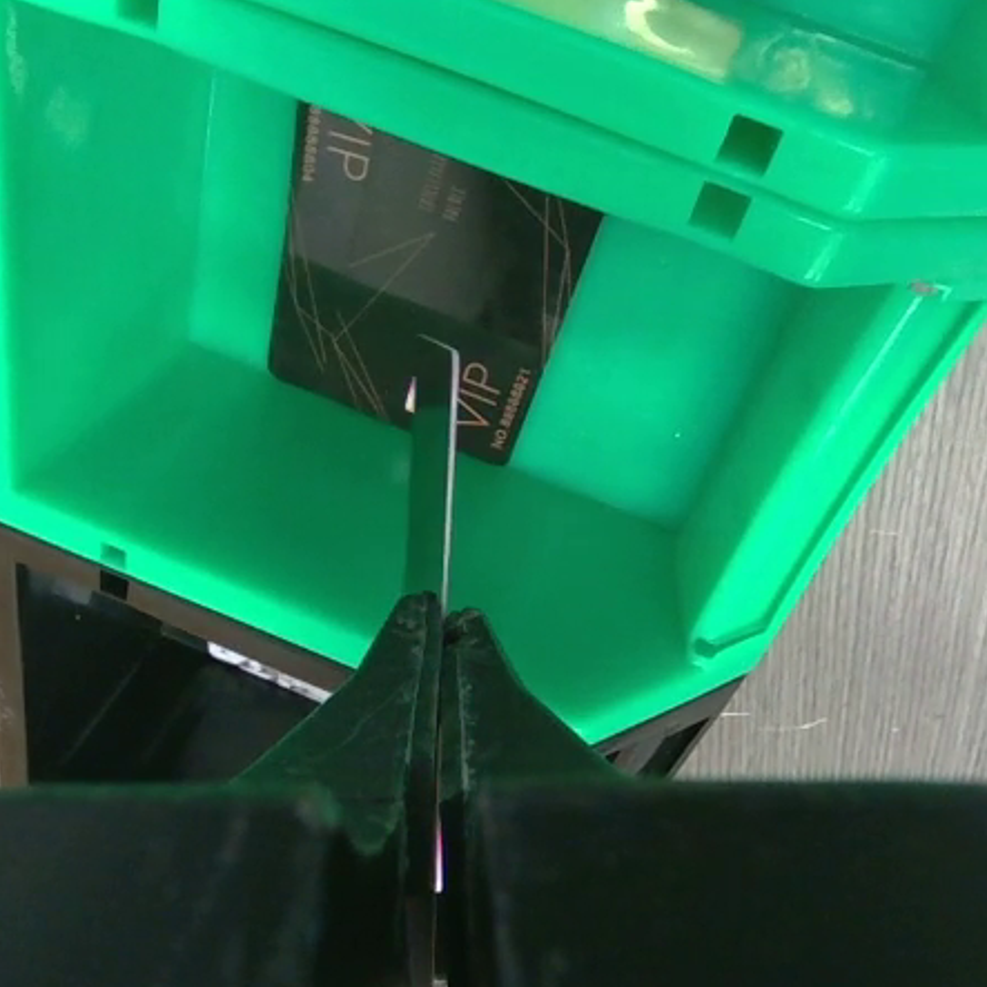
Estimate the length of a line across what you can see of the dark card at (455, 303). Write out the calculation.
Actual size ≈ 6.9 cm
Endpoints: (288, 241), (553, 340)
Size in pixels = sqrt((553 - 288)^2 + (340 - 241)^2) = 283 px
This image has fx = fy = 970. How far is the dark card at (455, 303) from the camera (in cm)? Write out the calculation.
Depth = focal length * actual size / size in pixels = 970 * 6.9 / 283 = 23.7 cm
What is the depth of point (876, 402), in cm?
18.3
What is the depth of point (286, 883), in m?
0.03
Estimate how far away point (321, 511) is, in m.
0.23
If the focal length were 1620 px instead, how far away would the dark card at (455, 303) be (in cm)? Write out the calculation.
Depth = focal length * actual size / size in pixels = 1620 * 6.9 / 283 = 39.5 cm
